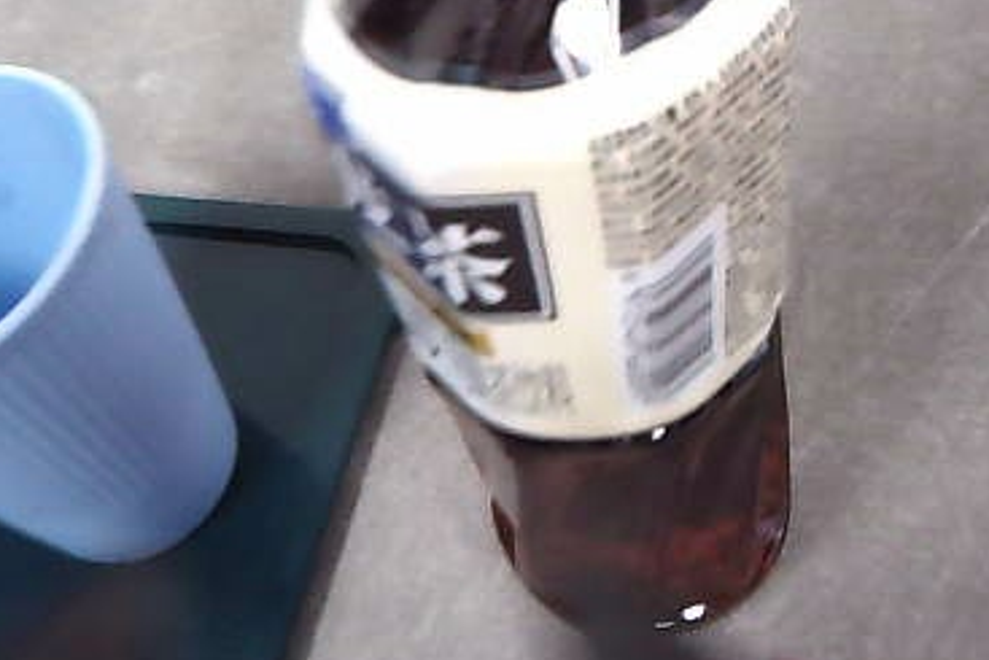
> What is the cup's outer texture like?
The outside of the cup has fine vertical ridges.
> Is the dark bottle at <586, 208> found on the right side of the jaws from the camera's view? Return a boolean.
True
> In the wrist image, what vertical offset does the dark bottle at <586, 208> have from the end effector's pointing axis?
Up 2.8 centimetres
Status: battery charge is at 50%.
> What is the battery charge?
The battery charge is 50%.
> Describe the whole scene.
A bottle of dark reddish-brown liquid with a cream label stands on a grey surface. To its left, a light blue cup sits on a dark green tray. The view is from above and a little blurry.
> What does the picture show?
A bottle of dark liquid with a cream label stands on a grey surface near a blue cup on a dark green tray.
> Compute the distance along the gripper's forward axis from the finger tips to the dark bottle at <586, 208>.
3.7 centimetres
